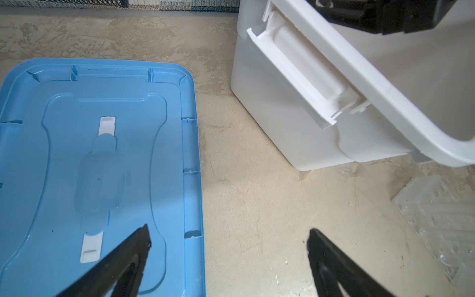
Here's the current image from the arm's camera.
Operator: If the two vertical halves of the frame changed places, would the part of the white bin at (339, 107) be found to the right of the centre line?
Robot: No
Operator: In the camera's view, shifting the gripper which way, left or right, would widen the sideways gap to the blue lid at (99, 151)?
Robot: Right
Operator: If the gripper sweeps from the far left of the camera view to the far right, does it pass the blue lid at (99, 151) after or before passing its current position?
Robot: Before
